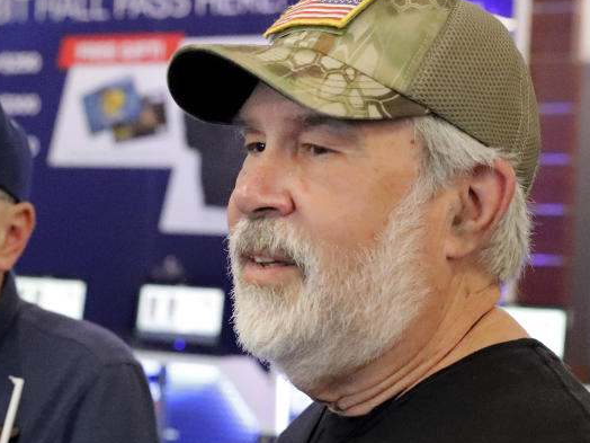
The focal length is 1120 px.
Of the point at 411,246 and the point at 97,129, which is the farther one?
the point at 97,129

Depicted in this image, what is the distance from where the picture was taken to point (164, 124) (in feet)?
20.3

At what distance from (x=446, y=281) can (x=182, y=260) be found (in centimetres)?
506

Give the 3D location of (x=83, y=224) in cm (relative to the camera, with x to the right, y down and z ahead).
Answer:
(-121, 2, 638)

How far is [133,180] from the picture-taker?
627cm

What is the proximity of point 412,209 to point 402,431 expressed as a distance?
0.67 feet

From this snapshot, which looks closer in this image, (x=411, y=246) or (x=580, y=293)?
(x=411, y=246)

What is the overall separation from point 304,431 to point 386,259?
0.94ft

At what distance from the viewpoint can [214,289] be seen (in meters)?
5.73

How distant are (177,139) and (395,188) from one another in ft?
16.9

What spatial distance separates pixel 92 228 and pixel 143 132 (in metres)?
0.63

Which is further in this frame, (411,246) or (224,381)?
(224,381)

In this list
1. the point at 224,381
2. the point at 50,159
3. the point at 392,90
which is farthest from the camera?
the point at 50,159

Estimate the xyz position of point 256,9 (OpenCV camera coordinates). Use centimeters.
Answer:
(-21, -113, 599)

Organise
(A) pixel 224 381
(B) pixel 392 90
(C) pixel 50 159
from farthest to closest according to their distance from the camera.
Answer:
(C) pixel 50 159 > (A) pixel 224 381 > (B) pixel 392 90

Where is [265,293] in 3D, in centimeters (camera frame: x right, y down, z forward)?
(-3, 7, 110)

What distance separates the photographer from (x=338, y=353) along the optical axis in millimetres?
1084

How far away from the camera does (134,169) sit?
6.27m

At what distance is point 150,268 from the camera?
6.17m

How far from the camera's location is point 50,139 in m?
6.49

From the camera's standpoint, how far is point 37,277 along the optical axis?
598 centimetres

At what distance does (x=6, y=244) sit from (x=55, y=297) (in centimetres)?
432

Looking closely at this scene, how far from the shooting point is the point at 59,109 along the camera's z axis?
6.49m
